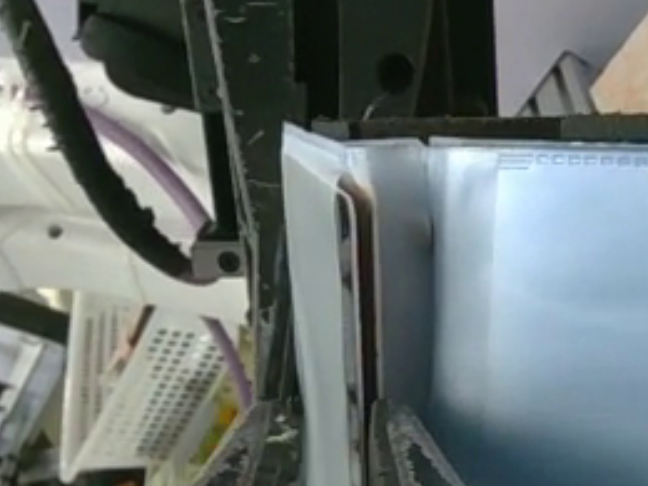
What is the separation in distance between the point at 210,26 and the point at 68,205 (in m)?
0.23

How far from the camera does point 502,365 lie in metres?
0.13

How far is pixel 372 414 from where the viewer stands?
135 mm

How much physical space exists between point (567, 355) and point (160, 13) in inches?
9.20

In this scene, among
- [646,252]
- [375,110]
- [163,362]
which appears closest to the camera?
[646,252]

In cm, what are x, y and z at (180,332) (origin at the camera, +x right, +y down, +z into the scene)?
(-12.4, 7.9, 94.4)

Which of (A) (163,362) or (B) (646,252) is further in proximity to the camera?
(A) (163,362)

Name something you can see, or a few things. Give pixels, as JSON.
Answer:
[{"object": "credit cards", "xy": [325, 290]}]

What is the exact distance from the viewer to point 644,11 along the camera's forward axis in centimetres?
75.2

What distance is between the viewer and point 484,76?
0.25 meters

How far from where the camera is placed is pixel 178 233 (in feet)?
1.40

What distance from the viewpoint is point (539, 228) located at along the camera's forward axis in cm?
12.8

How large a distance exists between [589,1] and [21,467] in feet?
8.84

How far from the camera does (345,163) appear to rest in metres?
0.15

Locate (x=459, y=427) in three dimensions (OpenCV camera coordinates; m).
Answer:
(0.018, 0.024, 0.138)

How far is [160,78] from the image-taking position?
1.164 feet

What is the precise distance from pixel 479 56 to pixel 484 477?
13.7 cm
